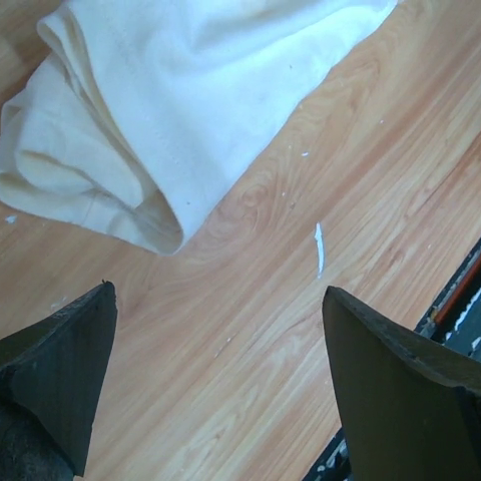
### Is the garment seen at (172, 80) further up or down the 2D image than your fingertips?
Up.

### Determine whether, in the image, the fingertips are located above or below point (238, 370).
Above.

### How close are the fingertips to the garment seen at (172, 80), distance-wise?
87 millimeters.

